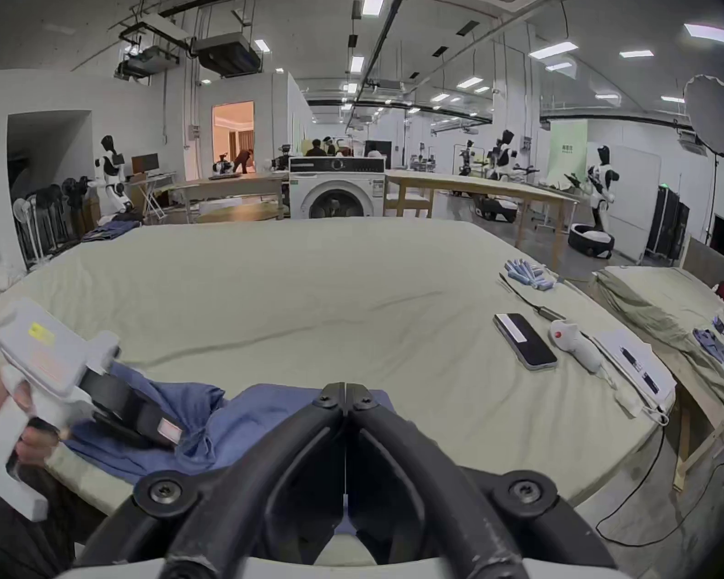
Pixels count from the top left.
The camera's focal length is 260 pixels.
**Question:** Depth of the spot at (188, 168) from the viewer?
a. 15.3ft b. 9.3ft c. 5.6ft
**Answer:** a. 15.3ft

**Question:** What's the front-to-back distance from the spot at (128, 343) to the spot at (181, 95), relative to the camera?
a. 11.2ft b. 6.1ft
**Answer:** a. 11.2ft

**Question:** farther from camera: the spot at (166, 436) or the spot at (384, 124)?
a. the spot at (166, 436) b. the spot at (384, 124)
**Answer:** b. the spot at (384, 124)

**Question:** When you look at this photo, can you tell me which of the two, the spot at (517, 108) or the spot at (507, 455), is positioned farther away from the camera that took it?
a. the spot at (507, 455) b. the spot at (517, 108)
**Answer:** b. the spot at (517, 108)

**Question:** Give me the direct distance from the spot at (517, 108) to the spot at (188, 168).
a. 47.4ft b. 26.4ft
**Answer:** b. 26.4ft

